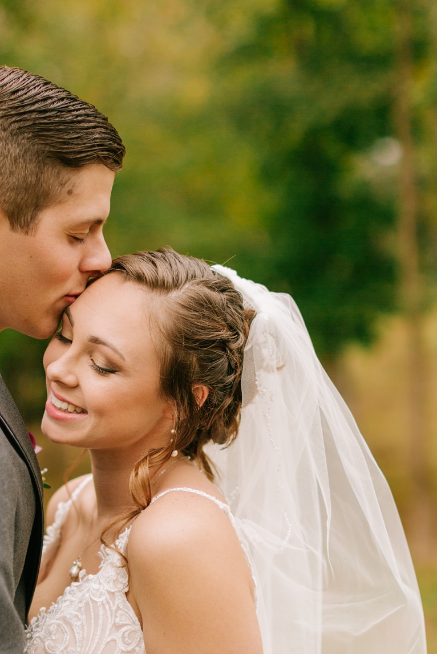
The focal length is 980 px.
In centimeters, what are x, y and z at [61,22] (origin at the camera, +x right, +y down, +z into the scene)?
(-258, -500, 1612)

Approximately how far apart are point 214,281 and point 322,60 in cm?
1217

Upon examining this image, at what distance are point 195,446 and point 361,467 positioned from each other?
634 millimetres

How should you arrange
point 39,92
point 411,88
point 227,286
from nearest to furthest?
1. point 39,92
2. point 227,286
3. point 411,88

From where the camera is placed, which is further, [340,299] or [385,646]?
[340,299]

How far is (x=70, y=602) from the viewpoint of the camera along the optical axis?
2299 mm

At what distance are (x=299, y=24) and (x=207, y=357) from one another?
14.1 m

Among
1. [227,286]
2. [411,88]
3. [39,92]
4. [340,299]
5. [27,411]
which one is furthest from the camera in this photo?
[27,411]

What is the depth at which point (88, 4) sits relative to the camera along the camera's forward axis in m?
18.8

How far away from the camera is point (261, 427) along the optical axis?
2.86 meters

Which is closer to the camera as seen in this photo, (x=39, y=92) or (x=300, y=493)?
(x=39, y=92)

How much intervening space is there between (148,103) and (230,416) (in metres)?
14.8

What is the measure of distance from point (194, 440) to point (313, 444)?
48cm

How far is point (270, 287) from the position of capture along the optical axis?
1500cm

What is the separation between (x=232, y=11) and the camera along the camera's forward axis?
14.4 m

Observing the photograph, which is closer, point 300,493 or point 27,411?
point 300,493

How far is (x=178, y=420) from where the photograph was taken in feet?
8.09

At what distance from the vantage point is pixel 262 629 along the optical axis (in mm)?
2805

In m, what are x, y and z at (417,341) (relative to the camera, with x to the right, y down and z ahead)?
(2.37, 0.18, 11.97)

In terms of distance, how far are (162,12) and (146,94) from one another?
234cm

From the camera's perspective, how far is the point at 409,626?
2.96 meters

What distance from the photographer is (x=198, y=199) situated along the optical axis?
59.8ft

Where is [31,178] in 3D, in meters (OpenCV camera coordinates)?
(-0.39, -0.31, 2.04)
